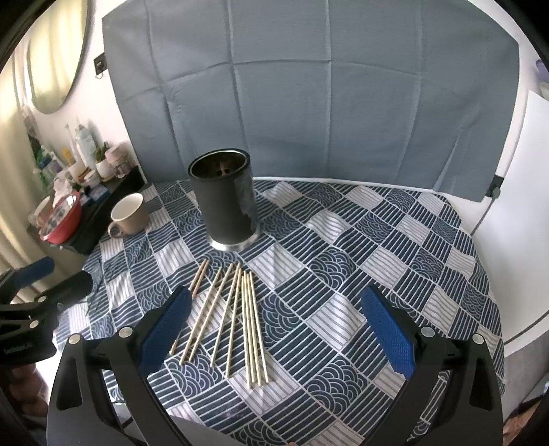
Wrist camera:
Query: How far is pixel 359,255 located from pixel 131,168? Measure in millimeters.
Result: 710
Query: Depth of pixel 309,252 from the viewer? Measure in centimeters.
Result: 40
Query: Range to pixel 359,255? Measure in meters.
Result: 0.38
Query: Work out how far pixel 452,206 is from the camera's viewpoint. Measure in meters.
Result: 0.45
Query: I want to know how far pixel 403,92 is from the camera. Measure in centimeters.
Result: 33
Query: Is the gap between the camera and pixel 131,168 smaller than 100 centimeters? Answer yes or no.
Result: Yes.
